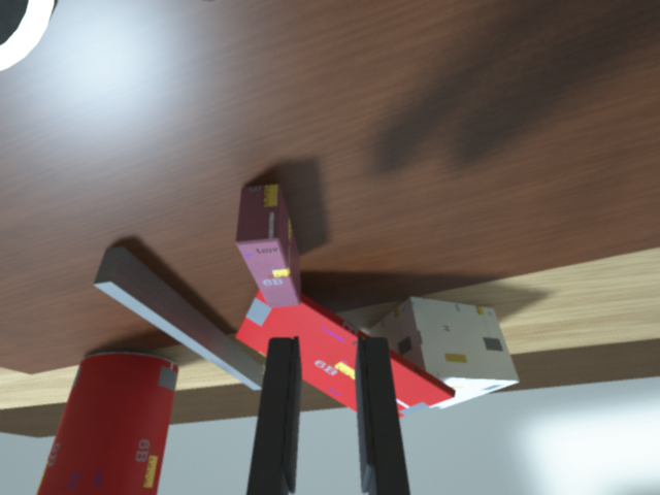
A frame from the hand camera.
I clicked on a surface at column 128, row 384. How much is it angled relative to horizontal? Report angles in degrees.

90

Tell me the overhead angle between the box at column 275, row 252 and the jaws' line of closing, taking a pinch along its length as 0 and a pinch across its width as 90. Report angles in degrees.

85

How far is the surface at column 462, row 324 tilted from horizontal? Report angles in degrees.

90

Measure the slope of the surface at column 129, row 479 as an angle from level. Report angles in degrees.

90

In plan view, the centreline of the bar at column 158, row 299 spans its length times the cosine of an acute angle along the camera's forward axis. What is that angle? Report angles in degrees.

7

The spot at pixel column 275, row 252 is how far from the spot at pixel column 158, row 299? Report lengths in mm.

96

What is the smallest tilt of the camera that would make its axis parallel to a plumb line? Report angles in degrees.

55

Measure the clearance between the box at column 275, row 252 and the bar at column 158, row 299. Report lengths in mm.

63

